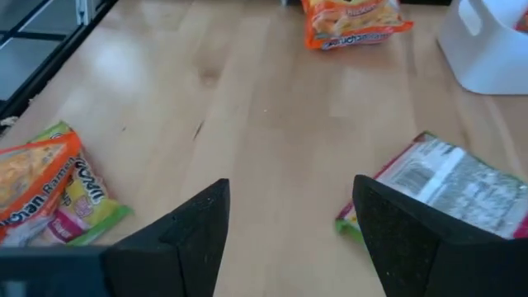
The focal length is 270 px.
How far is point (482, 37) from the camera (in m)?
0.277
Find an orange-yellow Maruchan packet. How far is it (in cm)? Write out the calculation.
Pixel: (355, 21)
Edge pixels: (305, 24), (412, 24)
Size in the image = 412 - 305 = 107 px
Real size: about 13.6 cm
Distance from the camera = focal length * real size / size in the image = 270 * 13.6 / 107 = 34.3 cm
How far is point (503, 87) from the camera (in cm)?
30.4
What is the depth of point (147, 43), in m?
0.397
